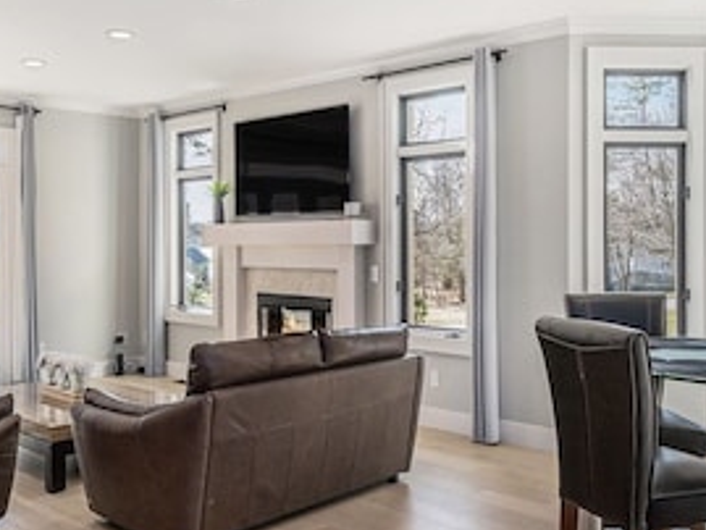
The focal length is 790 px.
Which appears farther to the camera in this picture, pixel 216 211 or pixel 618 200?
pixel 216 211

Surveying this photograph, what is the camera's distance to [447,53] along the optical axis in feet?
18.1

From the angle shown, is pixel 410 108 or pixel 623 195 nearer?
pixel 623 195

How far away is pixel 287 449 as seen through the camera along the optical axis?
382 centimetres

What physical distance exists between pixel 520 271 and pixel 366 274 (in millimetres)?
1387

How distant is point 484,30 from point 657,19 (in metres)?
1.09

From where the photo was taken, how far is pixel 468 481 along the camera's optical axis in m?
4.51

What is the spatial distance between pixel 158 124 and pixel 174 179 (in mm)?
570

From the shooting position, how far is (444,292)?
5805 mm

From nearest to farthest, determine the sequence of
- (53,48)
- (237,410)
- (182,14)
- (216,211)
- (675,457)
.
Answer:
(675,457) < (237,410) < (182,14) < (53,48) < (216,211)

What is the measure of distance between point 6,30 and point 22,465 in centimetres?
275

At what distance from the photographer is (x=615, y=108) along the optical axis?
499 centimetres

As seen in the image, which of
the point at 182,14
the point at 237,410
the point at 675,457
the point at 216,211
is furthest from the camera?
the point at 216,211

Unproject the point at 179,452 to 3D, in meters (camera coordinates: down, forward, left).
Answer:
(0.79, 3.47, 0.73)

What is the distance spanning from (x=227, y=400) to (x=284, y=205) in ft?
11.2

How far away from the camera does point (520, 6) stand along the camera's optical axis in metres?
4.62

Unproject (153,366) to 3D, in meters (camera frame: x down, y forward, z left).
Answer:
(1.00, 8.18, 1.99)

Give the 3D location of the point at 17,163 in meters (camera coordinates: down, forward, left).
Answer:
(-0.94, 7.38, 3.05)

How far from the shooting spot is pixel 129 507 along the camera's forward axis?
3.75 m

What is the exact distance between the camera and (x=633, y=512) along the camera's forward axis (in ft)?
7.87

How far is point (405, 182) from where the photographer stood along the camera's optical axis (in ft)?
19.7

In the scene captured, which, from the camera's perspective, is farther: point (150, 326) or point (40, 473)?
point (150, 326)

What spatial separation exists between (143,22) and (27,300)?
11.4ft
